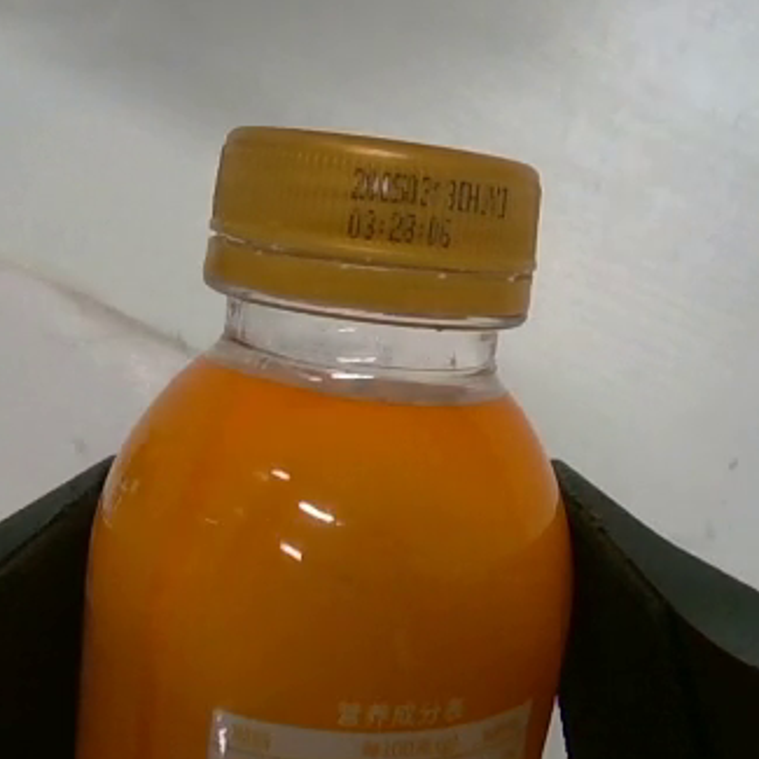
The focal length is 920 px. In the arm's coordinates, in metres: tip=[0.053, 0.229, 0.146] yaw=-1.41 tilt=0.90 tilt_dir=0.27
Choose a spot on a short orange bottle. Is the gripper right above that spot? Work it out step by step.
Short orange bottle: at (328, 603)
Going straight down, the gripper lands at: (335, 484)
Offset right in the image: about 0.009 m
Offset up in the image: about -0.007 m
Image right, in the arm's axes = (cos(yaw), sin(yaw)) = (cos(-1.41), sin(-1.41)) = (0.160, -0.987)
Image up, in the arm's axes = (-sin(yaw), cos(yaw)) = (0.987, 0.160)
Move = offset right * image right + offset up * image up = 0.009 * (0.160, -0.987) + (-0.007) * (0.987, 0.160) = (-0.005, -0.010) m
New position = tip + move = (0.053, 0.229) + (-0.005, -0.010) = (0.048, 0.219) m
Length of the move = sqrt((-0.005)^2 + (-0.010)^2) = 0.011 m
Lined up (within 0.02 m)? 0.011 < 0.02, so yes
